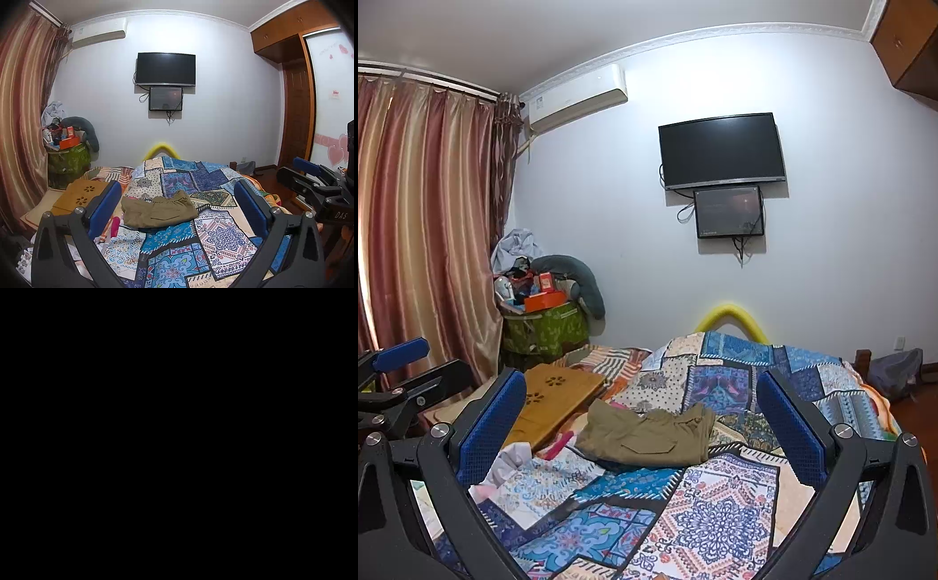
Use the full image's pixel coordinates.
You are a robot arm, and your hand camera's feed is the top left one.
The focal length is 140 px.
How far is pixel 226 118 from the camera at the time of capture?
5.875 ft

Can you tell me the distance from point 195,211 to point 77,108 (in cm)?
186.4

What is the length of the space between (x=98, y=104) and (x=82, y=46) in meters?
1.033

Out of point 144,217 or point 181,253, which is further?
point 144,217

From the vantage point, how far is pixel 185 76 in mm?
1515

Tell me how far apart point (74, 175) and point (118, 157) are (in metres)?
0.651

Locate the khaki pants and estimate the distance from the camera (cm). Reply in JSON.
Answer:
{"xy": [158, 211], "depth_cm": 51.0}

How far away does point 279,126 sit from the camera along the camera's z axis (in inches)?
78.85

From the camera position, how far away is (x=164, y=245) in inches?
13.57

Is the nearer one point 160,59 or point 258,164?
point 160,59

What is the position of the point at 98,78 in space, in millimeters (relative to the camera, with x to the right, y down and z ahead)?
(-1024, -832, 1412)

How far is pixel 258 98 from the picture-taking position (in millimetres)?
1810

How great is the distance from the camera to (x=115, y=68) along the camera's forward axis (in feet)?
4.667

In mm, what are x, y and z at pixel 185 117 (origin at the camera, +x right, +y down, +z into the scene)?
(94, -315, 1700)

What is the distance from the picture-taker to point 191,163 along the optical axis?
1.024 meters

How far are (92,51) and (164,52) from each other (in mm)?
1050

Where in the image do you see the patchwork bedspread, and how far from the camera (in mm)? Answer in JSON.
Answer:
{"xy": [212, 235], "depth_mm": 368}

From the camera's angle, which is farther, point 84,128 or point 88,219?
point 84,128

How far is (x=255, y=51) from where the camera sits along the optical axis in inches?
61.72
